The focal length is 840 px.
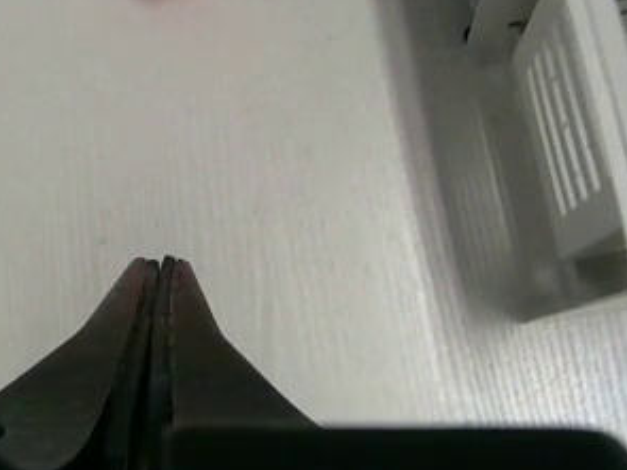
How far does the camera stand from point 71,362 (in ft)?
0.31

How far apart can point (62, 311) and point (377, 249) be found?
0.13 m

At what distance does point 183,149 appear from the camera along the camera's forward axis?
333mm

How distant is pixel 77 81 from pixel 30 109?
0.02 metres

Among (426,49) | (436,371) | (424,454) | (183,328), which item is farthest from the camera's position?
(426,49)

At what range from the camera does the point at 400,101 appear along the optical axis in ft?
1.09

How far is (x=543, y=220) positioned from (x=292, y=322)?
9.9 centimetres

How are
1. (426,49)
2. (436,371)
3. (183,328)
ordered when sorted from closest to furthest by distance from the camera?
(183,328), (436,371), (426,49)

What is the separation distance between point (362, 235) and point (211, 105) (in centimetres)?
8.0

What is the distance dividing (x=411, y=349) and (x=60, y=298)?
0.14 m

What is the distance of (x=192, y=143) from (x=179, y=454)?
0.31 m

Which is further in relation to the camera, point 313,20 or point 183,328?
point 313,20

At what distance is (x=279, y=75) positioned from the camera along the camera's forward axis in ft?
1.10

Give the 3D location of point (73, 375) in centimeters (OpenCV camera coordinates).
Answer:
(-2.7, 1.6, 9.1)

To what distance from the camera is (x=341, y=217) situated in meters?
0.33

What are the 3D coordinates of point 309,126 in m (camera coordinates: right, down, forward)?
(-0.002, -0.043, 0.332)

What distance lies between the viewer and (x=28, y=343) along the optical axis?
1.058ft

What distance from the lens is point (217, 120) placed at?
13.15 inches

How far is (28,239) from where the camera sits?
0.33 metres

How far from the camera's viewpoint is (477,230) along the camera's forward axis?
12.63 inches

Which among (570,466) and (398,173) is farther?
(398,173)

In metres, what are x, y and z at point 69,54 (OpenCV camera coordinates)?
(-0.104, -0.077, 0.343)

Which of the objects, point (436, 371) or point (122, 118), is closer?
point (436, 371)
